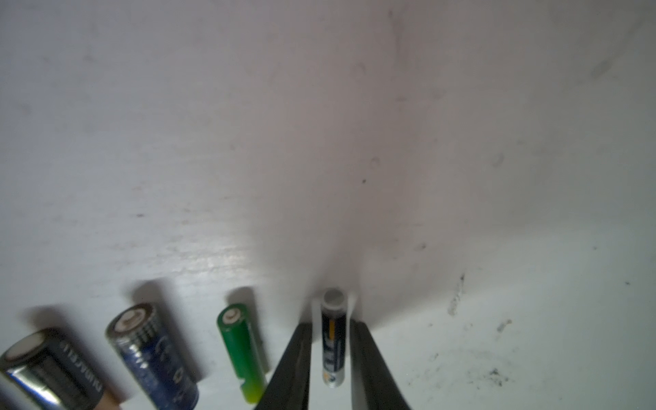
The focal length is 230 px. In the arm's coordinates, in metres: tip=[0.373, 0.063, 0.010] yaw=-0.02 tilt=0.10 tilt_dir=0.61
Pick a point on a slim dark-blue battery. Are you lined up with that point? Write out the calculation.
Slim dark-blue battery: at (332, 340)
Going straight down, the gripper lands at: (328, 334)
Error right in the image ≈ 0.001 m
Error up in the image ≈ 0.007 m, ignoring height (the point only appears below the landing spot because of the viewpoint)
Image right, in the arm's axes = (cos(yaw), sin(yaw)) = (cos(-0.02), sin(-0.02)) = (1.000, -0.020)
Image up, in the arm's axes = (-sin(yaw), cos(yaw)) = (0.020, 1.000)
Move = error right × image right + error up × image up = 0.001 × (1.000, -0.020) + 0.007 × (0.020, 1.000) = (0.001, 0.007) m
Goal = tip + move = (0.373, 0.063) + (0.001, 0.007) = (0.374, 0.070) m
Length of the move = √(0.001² + 0.007²) = 0.007 m
Lined up (within 0.02 m)? 0.007 < 0.02, so yes
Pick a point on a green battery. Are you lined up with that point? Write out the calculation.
Green battery: at (242, 354)
Going straight down, the gripper lands at: (328, 334)
Error right in the image ≈ -0.032 m
Error up in the image ≈ 0.004 m
Image right, in the arm's axes = (cos(yaw), sin(yaw)) = (cos(-0.02), sin(-0.02)) = (1.000, -0.020)
Image up, in the arm's axes = (-sin(yaw), cos(yaw)) = (0.020, 1.000)
Move = error right × image right + error up × image up = -0.032 × (1.000, -0.020) + 0.004 × (0.020, 1.000) = (-0.032, 0.005) m
Goal = tip + move = (0.373, 0.063) + (-0.032, 0.005) = (0.341, 0.068) m
Length of the move = √((-0.032)² + 0.005²) = 0.032 m
Lined up (within 0.02 m)? 0.032 ≥ 0.02, so no
